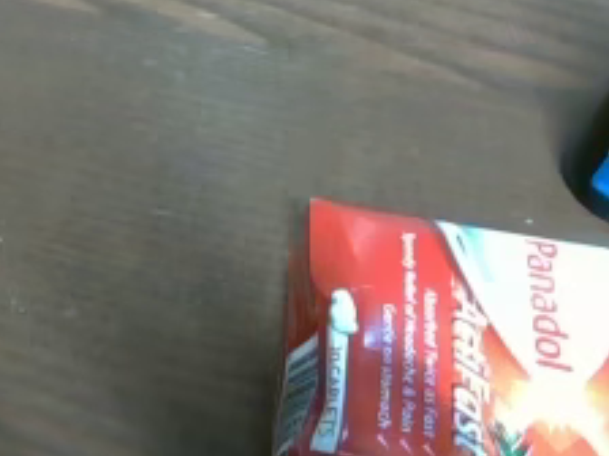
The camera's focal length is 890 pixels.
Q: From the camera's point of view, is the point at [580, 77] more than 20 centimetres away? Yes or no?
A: yes
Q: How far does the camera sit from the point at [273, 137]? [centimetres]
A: 28.3 centimetres
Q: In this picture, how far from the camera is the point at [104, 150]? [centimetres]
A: 26.9 centimetres
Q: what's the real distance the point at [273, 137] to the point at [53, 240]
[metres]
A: 0.079 metres
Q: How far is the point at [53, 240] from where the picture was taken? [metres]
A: 0.247 metres
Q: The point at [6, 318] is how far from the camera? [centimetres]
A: 23.0 centimetres
